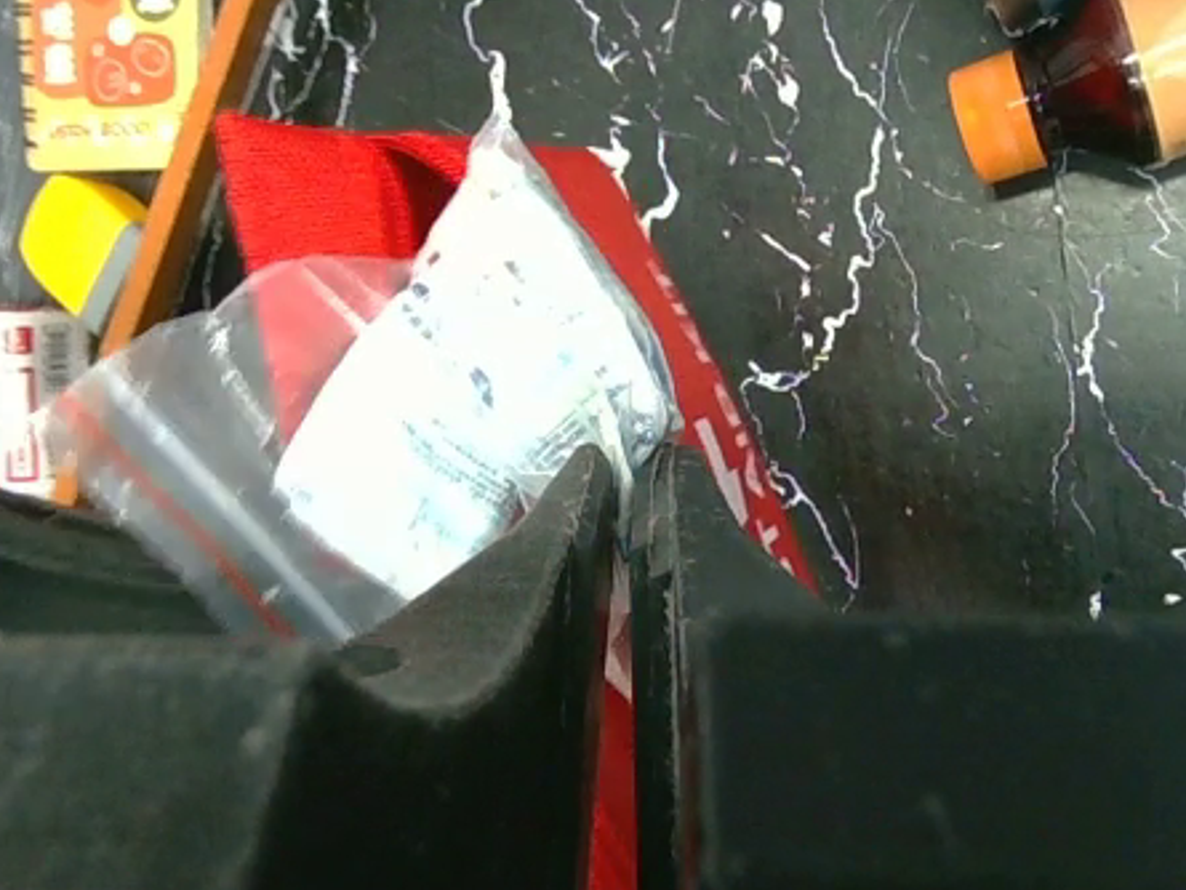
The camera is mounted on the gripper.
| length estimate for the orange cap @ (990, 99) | 3 centimeters |
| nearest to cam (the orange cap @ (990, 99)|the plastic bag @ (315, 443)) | the plastic bag |
